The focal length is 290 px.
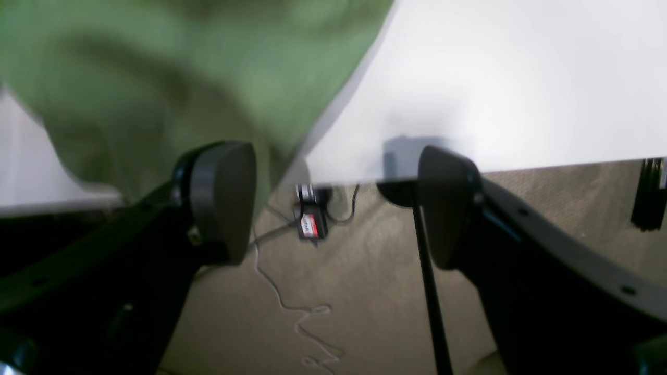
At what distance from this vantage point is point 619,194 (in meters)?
0.768

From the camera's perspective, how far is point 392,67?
0.409 ft

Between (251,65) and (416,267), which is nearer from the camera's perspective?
(251,65)

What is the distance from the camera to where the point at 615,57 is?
0.362 ft

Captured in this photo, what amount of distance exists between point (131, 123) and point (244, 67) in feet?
0.220

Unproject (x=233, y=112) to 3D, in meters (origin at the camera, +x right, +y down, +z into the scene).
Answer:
(-0.044, -0.033, 0.124)

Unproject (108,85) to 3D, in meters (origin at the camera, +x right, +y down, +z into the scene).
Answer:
(-0.115, -0.052, 0.145)

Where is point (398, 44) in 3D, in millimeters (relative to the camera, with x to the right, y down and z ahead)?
(27, -61, 121)

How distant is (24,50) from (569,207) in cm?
106.0

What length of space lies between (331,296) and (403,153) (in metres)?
1.046

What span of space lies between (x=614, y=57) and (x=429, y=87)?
0.070 meters

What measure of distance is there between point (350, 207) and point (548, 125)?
806 mm

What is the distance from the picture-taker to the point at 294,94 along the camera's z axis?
130 mm

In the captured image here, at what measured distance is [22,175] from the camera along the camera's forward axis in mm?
188

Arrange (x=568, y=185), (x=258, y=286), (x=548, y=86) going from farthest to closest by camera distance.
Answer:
(x=258, y=286)
(x=568, y=185)
(x=548, y=86)

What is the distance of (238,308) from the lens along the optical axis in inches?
47.58

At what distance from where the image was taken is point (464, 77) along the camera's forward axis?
12.2cm

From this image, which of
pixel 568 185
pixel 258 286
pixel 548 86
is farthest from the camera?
pixel 258 286

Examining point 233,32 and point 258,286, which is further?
point 258,286

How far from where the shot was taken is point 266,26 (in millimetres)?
124

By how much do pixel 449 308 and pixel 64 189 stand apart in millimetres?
1063

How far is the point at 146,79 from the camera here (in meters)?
0.141
